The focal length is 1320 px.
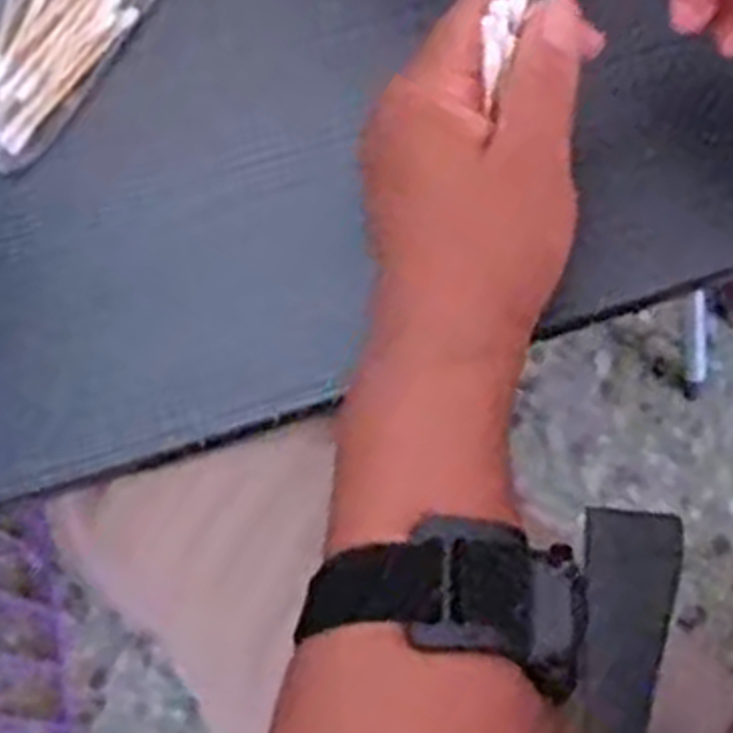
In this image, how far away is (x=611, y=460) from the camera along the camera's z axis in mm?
931

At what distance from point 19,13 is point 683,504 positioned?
1.932ft

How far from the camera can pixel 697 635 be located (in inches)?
34.73

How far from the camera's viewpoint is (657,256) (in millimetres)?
465

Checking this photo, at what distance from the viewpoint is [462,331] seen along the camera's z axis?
15.32 inches

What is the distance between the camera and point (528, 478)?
93.0 cm

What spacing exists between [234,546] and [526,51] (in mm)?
200

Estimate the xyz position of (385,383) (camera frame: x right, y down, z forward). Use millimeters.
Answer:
(6, 5, 390)

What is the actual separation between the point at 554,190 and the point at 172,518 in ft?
0.61

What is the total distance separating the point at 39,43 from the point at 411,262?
0.19 meters

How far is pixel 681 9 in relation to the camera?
0.41 m

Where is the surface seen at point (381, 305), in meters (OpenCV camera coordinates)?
(0.005, -0.019, 0.400)

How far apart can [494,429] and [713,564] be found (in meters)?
0.57

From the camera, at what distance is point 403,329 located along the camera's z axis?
0.40 meters

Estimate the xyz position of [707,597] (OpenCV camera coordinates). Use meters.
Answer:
(0.233, 0.157, 0.893)

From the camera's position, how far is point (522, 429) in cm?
94.0

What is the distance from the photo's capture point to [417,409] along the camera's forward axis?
38.2 cm

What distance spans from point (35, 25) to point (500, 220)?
0.695 ft

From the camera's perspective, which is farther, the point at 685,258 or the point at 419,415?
the point at 685,258
